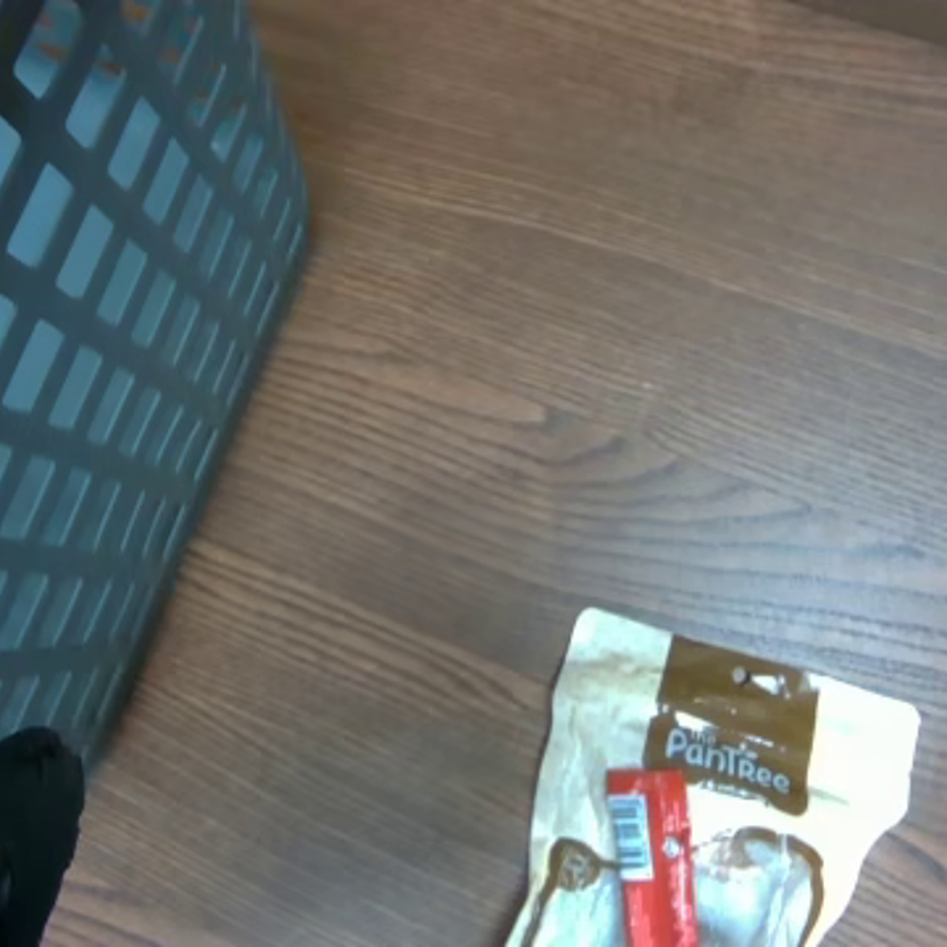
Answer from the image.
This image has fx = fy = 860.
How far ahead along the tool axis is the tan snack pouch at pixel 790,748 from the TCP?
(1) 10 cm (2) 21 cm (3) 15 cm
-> (2) 21 cm
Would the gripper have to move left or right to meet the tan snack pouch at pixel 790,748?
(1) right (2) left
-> (1) right
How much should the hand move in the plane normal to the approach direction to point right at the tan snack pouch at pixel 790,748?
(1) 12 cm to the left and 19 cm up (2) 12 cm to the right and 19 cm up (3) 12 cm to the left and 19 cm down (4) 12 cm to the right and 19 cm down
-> (4) 12 cm to the right and 19 cm down
